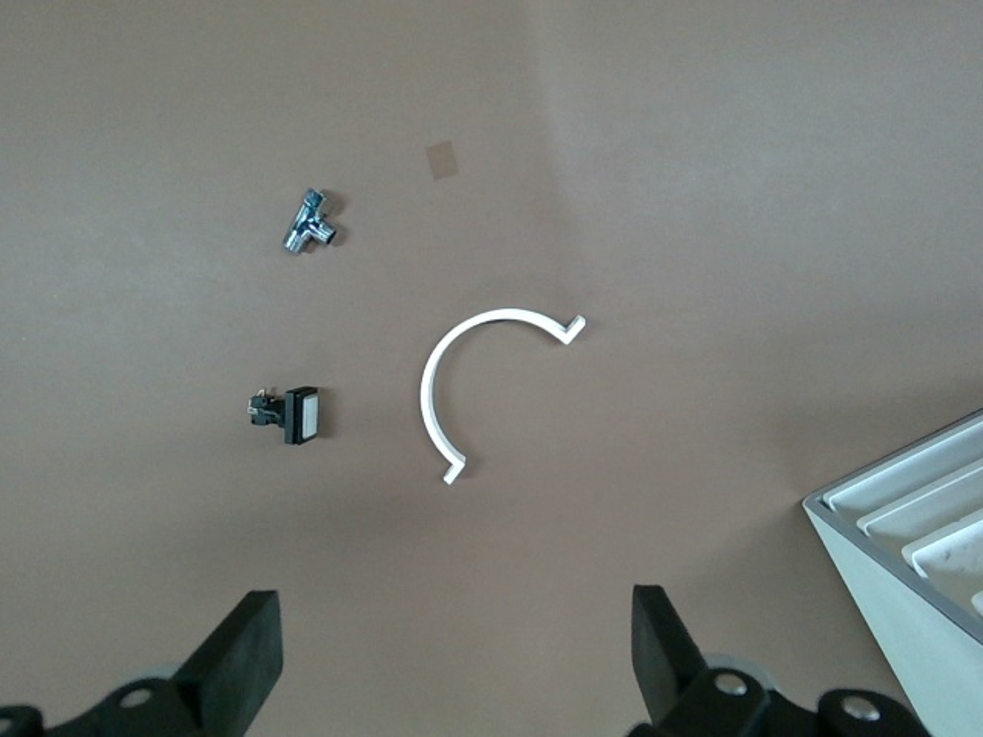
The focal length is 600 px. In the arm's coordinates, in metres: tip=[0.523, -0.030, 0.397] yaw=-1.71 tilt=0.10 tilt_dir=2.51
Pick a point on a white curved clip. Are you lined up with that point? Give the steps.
White curved clip: pixel (519, 315)
Where the gripper would land: (505, 367)
Error right in the picture ≈ 0.013 m
Error up in the picture ≈ 0.048 m
Picture right, in the arm's axes = (cos(yaw), sin(yaw)) = (cos(-1.71), sin(-1.71)) = (-0.139, -0.990)
Picture up, in the arm's axes = (-sin(yaw), cos(yaw)) = (0.990, -0.139)
Move = error right × picture right + error up × picture up = 0.013 × (-0.139, -0.990) + 0.048 × (0.990, -0.139) = (0.046, -0.020) m
New position = tip + move = (0.523, -0.030) + (0.046, -0.020) = (0.569, -0.050) m
Distance to move = √(0.046² + (-0.020)²) = 0.050 m
Lined up (within 0.02 m)? 0.050 ≥ 0.02, so no
